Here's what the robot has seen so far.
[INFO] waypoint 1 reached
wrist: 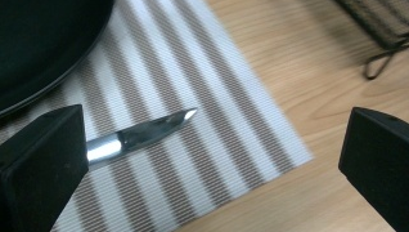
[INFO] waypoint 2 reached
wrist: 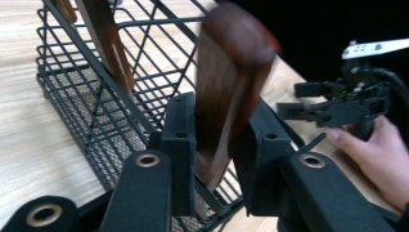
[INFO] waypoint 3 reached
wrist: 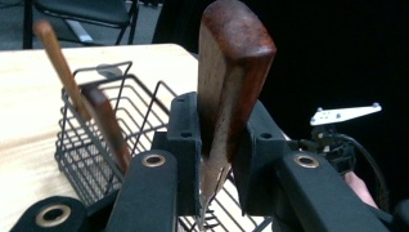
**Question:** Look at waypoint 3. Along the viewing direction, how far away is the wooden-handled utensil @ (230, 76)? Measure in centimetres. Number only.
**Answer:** 6.4

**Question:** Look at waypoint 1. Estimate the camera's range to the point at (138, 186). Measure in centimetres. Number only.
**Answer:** 15.5

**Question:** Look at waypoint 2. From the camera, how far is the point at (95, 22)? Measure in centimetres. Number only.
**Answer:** 11.0

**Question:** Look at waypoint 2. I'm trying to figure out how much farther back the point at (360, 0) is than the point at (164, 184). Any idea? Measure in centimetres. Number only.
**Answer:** 84.5

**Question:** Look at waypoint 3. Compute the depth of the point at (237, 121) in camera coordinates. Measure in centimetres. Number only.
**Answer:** 7.8

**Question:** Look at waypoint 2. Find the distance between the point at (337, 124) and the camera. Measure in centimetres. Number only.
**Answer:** 35.2

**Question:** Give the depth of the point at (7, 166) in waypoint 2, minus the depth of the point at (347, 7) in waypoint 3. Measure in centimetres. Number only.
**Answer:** -83.3

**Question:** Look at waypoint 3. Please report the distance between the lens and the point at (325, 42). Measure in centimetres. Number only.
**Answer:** 111.6

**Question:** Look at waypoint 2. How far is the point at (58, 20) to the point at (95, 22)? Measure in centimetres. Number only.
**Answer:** 7.9

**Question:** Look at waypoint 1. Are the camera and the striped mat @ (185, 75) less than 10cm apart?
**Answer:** no

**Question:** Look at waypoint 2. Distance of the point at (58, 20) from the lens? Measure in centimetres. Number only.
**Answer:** 16.9

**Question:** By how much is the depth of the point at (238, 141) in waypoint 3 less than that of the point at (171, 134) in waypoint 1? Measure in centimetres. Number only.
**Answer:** 8.5

